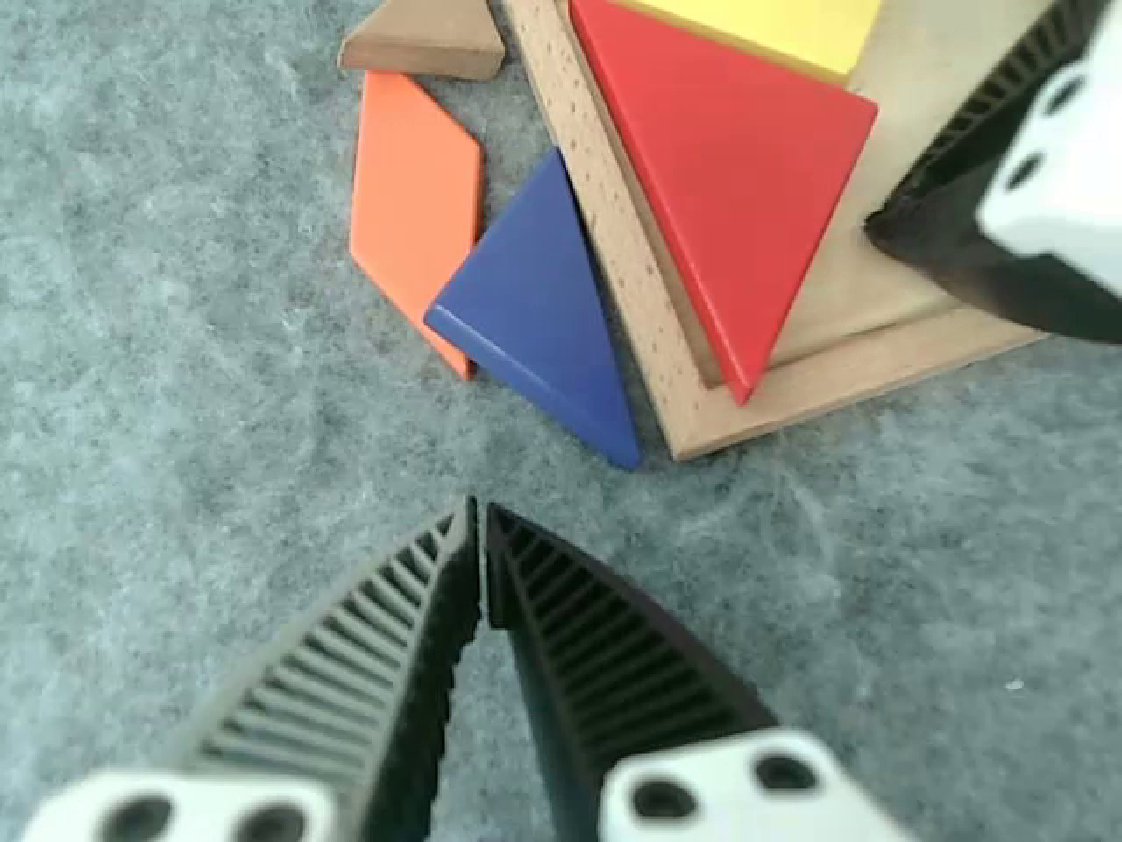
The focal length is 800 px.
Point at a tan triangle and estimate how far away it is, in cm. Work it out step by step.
Position in the image: (411, 35)
Endpoints: (344, 40), (500, 40)
Span in the image = 500 - 344 = 156 px
Actual span ≈ 2.9 cm
Depth = focal length · actual span / span in the image = 800 · 2.9 / 156 = 14.9 cm
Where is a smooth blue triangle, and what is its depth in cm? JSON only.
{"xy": [519, 307], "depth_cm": 14.0}
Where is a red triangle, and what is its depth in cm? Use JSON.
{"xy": [742, 144], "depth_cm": 14.1}
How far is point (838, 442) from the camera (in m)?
0.14
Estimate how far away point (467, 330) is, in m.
0.14
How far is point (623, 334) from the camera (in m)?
0.14
